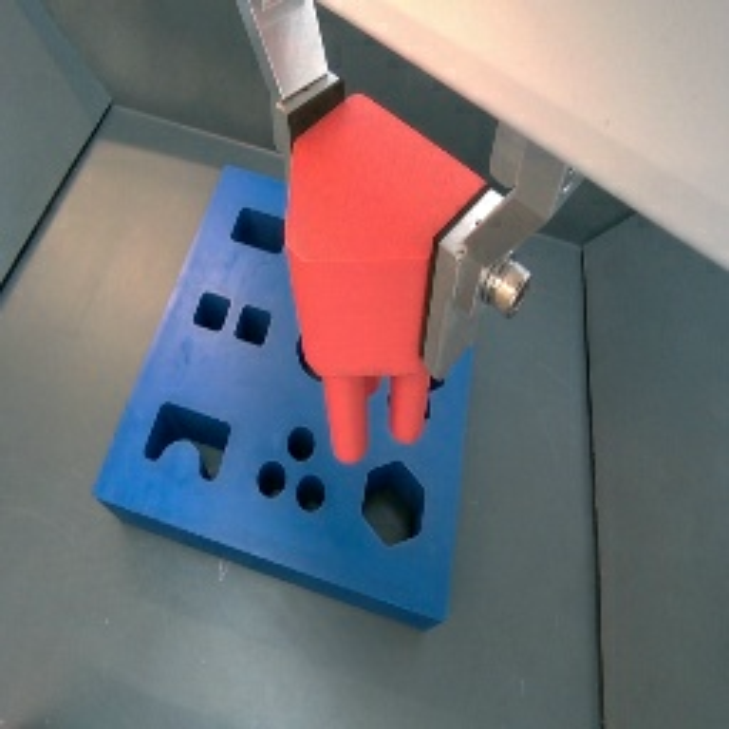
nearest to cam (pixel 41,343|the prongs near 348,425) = The prongs near 348,425
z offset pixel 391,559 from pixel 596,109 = 8.4in
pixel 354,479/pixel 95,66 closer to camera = Pixel 354,479
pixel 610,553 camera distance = 13.0in
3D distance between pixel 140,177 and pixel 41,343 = 6.0in
